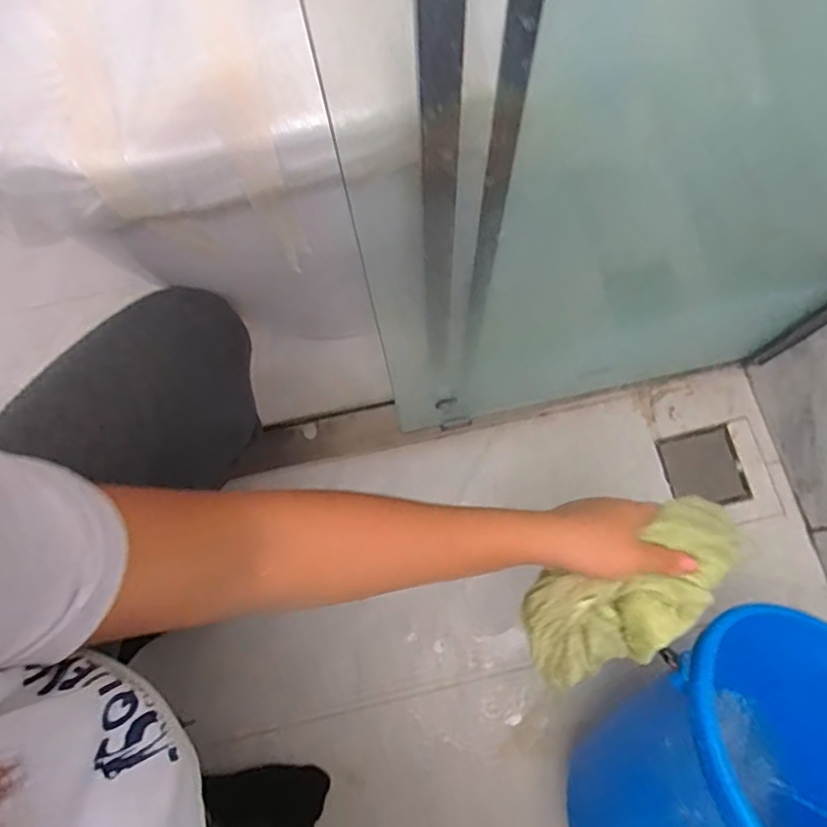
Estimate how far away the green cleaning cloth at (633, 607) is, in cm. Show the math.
Edges: (531, 654), (739, 537)
Actual span: about 18.0 cm
Apparent span = sqrt((739 - 531)^2 + (654 - 537)^2) = 239 px
Focal length: about 600 px
Depth = focal length * actual span / apparent span = 600 * 18.0 / 239 = 45.2 cm
